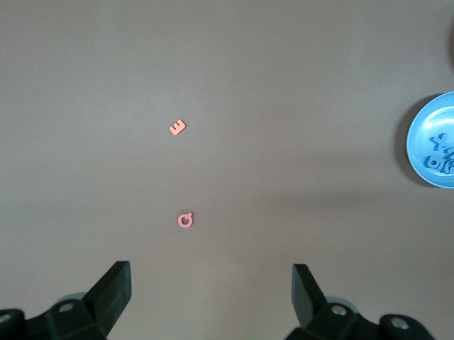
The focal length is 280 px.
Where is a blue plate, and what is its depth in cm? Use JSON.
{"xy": [424, 131], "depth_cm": 56.7}
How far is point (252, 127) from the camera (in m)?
0.591
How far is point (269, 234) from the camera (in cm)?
62.5
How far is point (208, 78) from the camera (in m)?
0.581
